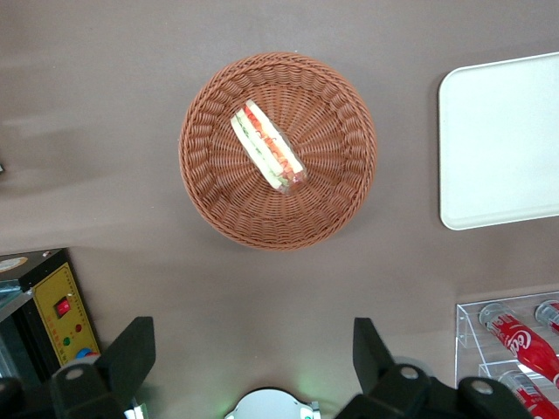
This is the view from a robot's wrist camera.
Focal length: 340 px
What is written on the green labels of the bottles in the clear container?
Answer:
The labels on the bottles are red, not green.
If you measured from the camera, would the sandwich at (266, 147) or the surface at (299, 353) be closer? Tell me briefly.
Answer:
The sandwich at (266, 147) is nearer the lens.
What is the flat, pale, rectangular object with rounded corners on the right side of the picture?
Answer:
It appears to be a tray.
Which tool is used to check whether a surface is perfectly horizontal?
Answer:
A spirit level
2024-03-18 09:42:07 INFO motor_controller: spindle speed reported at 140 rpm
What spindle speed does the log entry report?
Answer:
140 rpm
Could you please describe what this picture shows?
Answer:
The picture shows a grey surface seen from above, with a wrapped sandwich in a round wicker basket, a pale tray, red-labelled bottles in a clear container, a black and yellow device, and dark gripper fingers at the lower edge.
Let me know the depth of the yellow switch box at (62, 314). No need to be exact. Tell me briefly.
Answer:
Approximately 56 centimetres.
For this image, determine the depth of the round reddish-brown wicker basket at (210, 191). No need to be exact. Tell me briefly.
Answer:
Its depth is about 54 centimetres.
